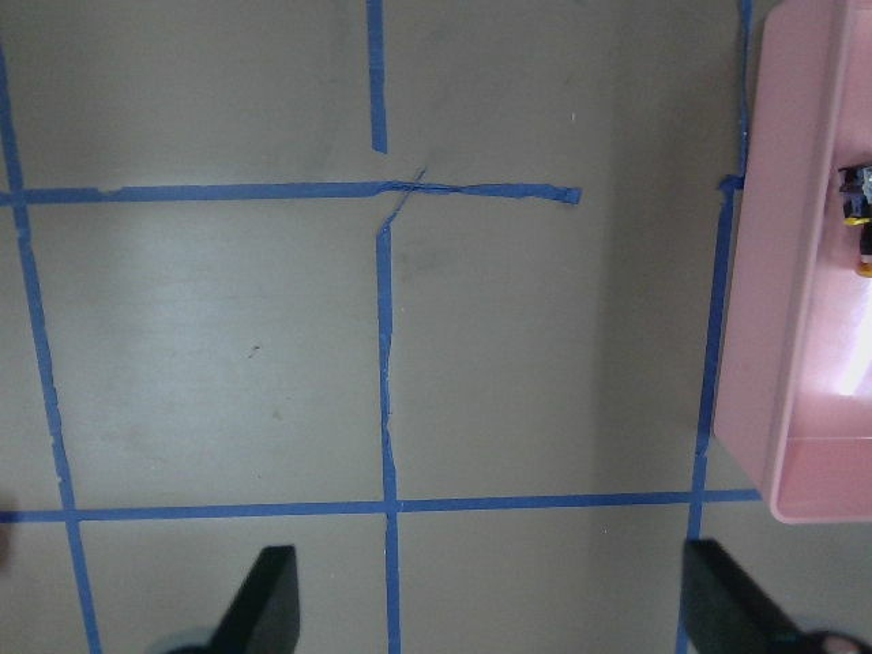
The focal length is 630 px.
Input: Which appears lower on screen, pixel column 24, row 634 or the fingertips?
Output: Pixel column 24, row 634.
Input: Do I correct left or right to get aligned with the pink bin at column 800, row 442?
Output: Right.
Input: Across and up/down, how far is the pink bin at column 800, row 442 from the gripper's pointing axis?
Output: 25.9 cm right, 6.1 cm down.
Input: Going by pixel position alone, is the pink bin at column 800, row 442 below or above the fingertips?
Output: Above.
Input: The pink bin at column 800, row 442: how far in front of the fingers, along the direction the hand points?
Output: Around 31.5 cm.
